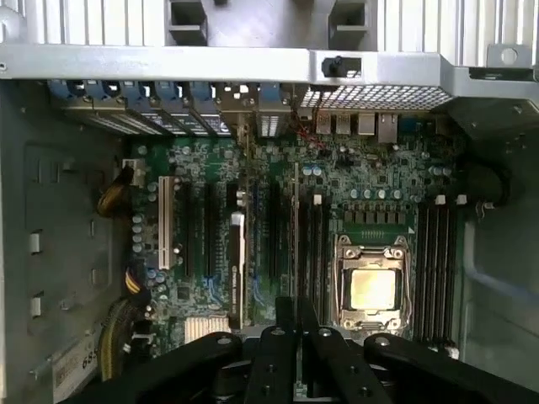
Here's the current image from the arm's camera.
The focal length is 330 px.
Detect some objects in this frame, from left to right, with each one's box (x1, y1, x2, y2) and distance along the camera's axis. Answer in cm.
- black cable bundle: [97, 166, 134, 217]; 25.0 cm
- black cable bundle: [98, 295, 149, 381]; 23.8 cm
- green motherboard: [127, 117, 465, 355]; 31.7 cm
- black RAM module: [296, 200, 310, 299]; 31.4 cm
- black RAM module: [307, 205, 322, 307]; 31.4 cm
- black RAM module: [315, 200, 330, 324]; 31.9 cm
- black cable bundle: [456, 153, 513, 208]; 29.2 cm

